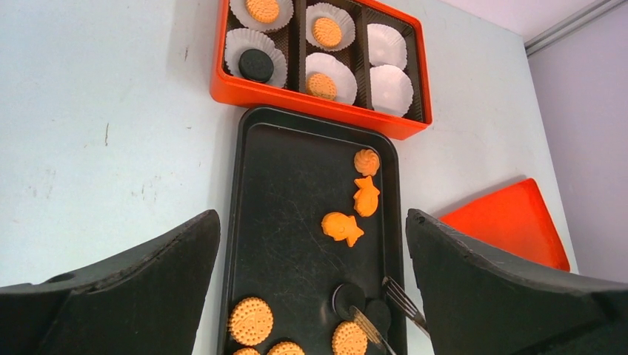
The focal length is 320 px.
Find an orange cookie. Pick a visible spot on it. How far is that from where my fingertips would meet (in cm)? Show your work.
Where the fingertips would meet: pixel (312, 217), depth ≈ 14.9 cm
Orange cookie: pixel (252, 314), depth ≈ 34.5 cm
Ahead = object depth − fingertip depth = 34.5 − 14.9 = 19.6 cm
Right of the fingertips ≈ -6.7 cm
Down from the fingertips ≈ 13.0 cm
Distance = √(ahead² + right² + down²) = √(19.6² + (-6.7)² + 13.0²) = 24.5 cm
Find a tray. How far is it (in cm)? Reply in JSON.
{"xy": [289, 264], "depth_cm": 38.8}
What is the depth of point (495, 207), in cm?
58.3
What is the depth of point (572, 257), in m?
0.663
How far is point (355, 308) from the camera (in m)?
0.406
